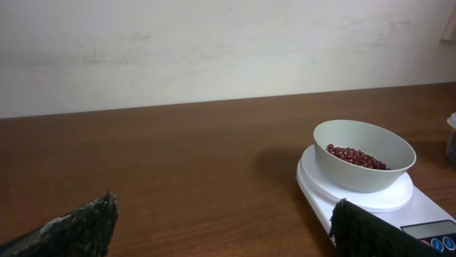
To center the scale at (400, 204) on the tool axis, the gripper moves 8.3 inches right and 5.2 inches down.
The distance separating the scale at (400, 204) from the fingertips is 11.2 inches.
